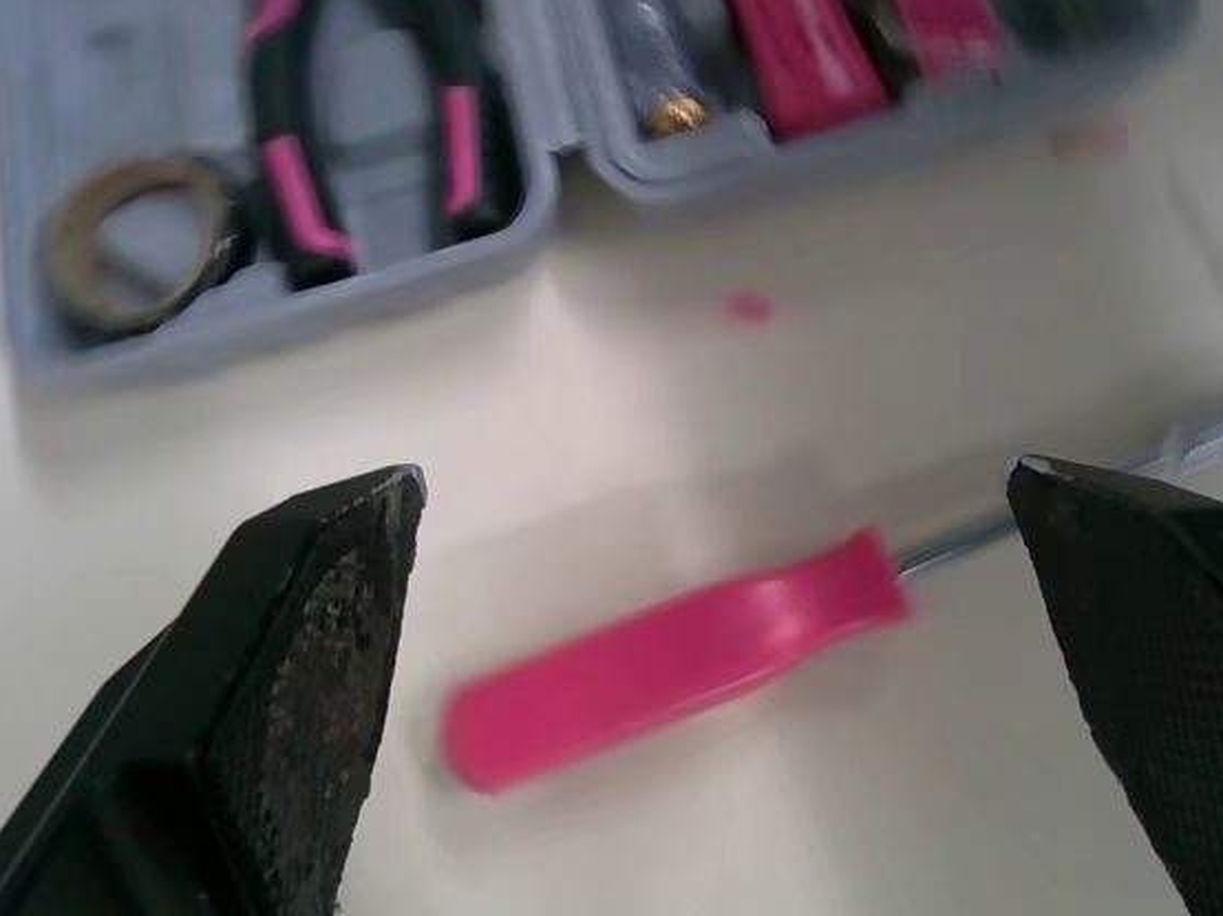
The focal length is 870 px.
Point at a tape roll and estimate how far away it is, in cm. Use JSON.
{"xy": [82, 272], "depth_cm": 17.2}
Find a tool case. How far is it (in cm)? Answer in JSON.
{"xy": [107, 18], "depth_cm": 19.4}
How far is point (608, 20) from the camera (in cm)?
17.6
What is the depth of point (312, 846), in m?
0.068
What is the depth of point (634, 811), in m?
0.160
